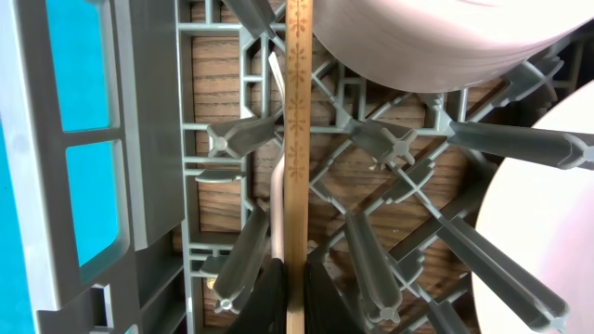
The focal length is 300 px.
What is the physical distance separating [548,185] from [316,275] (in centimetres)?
13.7

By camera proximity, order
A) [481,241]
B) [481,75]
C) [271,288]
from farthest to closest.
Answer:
[481,241] → [481,75] → [271,288]

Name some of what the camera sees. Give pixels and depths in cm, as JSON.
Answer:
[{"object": "plate", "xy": [548, 214], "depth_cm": 15.1}, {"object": "bowl", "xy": [436, 46], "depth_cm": 8.6}, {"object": "thin wooden stick", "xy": [297, 139], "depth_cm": 8.5}]

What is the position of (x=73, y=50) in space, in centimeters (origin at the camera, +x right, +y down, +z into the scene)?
(-13.1, -6.8, 17.6)

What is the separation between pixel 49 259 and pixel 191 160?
86 millimetres

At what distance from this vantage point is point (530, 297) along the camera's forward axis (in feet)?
0.33

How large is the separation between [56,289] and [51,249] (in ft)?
0.04

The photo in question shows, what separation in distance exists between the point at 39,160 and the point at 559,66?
0.21 metres

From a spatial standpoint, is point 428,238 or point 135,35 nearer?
point 135,35

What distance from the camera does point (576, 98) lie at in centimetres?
11.3

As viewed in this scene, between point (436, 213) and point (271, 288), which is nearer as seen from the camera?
point (271, 288)

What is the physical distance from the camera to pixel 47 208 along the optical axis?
0.09 meters

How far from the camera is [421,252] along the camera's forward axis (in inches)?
6.53

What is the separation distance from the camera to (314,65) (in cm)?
15.9

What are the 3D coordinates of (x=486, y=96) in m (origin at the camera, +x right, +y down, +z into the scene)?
(0.105, -0.037, 0.162)

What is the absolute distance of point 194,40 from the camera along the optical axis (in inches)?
6.73

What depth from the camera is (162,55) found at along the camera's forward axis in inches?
5.67

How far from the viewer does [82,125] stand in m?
0.18
